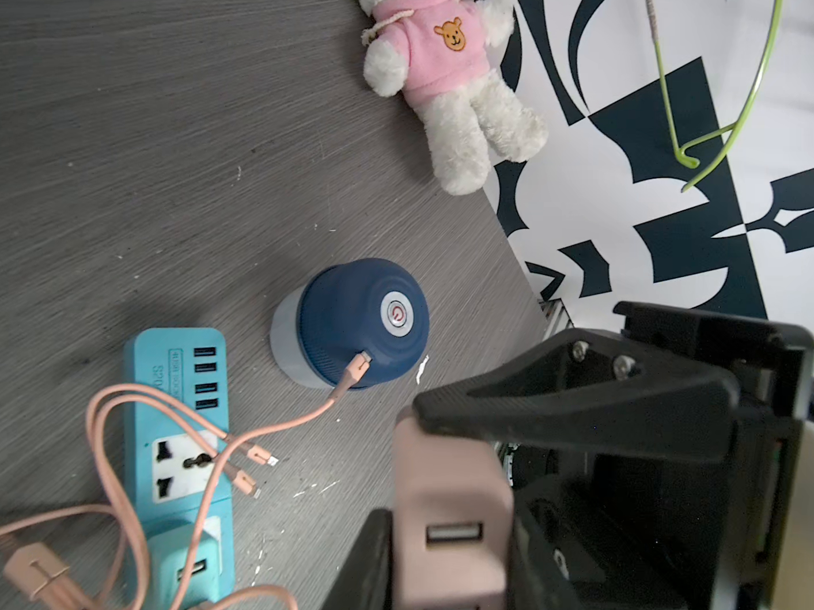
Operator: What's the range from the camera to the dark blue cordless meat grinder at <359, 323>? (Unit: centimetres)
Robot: Around 24 centimetres
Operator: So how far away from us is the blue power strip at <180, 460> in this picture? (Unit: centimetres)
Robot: Around 23 centimetres
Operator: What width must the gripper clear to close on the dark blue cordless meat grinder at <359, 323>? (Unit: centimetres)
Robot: Around 8 centimetres
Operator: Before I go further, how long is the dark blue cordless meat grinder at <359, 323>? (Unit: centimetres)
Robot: Around 13 centimetres
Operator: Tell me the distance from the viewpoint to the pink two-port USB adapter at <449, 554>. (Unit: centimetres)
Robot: Around 8 centimetres
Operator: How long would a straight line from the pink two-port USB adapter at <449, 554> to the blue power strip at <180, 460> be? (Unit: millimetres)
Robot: Around 218 millimetres
